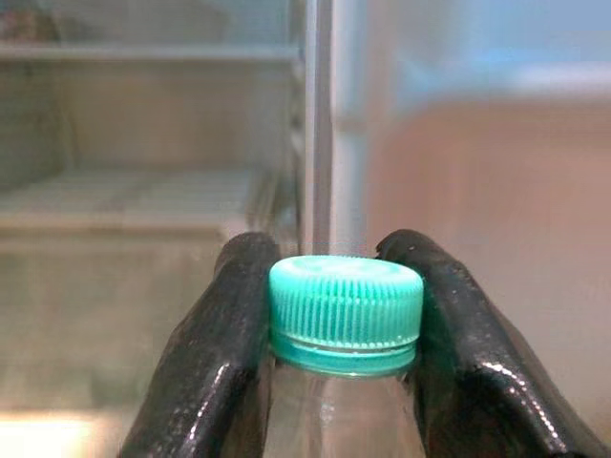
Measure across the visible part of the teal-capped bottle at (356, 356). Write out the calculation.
Physical size ~ 2.5 cm
Endpoints: (276, 356), (414, 356)
Size in the image = 414 - 276 = 138 px
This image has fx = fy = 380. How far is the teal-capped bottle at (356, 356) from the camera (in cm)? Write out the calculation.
Depth = focal length * physical size / size in the image = 380 * 2.5 / 138 = 6.9 cm
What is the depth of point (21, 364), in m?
0.457
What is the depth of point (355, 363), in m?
0.066
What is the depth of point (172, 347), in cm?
6.0
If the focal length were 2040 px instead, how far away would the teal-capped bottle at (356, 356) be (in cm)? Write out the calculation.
Depth = focal length * physical size / size in the image = 2040 * 2.5 / 138 = 37.0 cm
